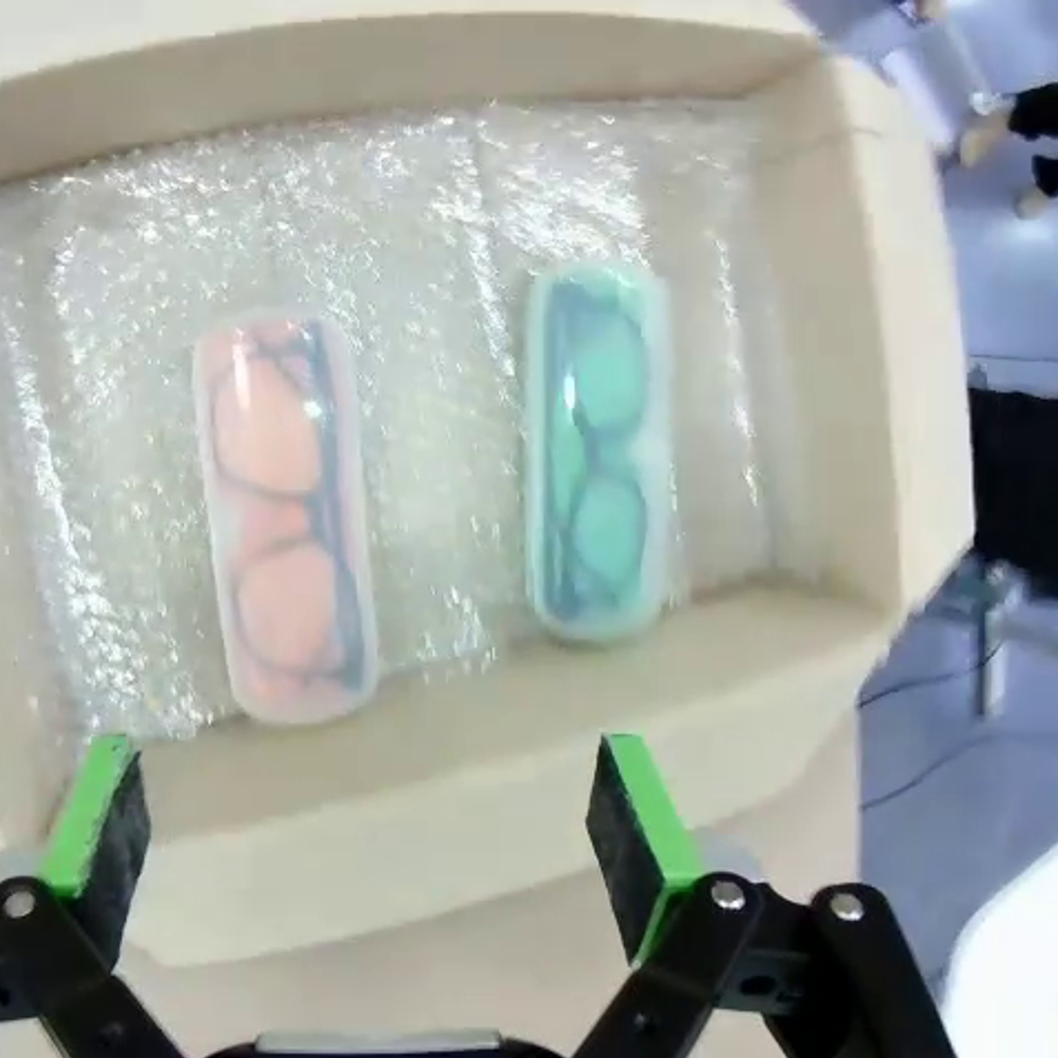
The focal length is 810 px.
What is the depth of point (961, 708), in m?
1.573
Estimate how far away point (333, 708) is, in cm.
31.1
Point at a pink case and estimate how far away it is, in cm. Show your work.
Pixel: (273, 375)
Edge pixels: (268, 313), (305, 722)
Span in pixels = sqrt((305 - 268)^2 + (722 - 313)^2) = 411 px
Actual span: about 16.0 cm
Distance = focal length * actual span / span in pixels = 810 * 16.0 / 411 = 31.5 cm
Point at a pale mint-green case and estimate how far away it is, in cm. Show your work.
Pixel: (602, 515)
Edge pixels: (592, 264), (607, 638)
Span in pixels = sqrt((607 - 592)^2 + (638 - 264)^2) = 374 px
Actual span: about 15.1 cm
Distance = focal length * actual span / span in pixels = 810 * 15.1 / 374 = 32.7 cm
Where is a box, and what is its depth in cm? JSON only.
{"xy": [424, 808], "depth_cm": 26.1}
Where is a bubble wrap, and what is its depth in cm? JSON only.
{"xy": [411, 227], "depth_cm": 30.9}
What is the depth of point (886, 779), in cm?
154.3
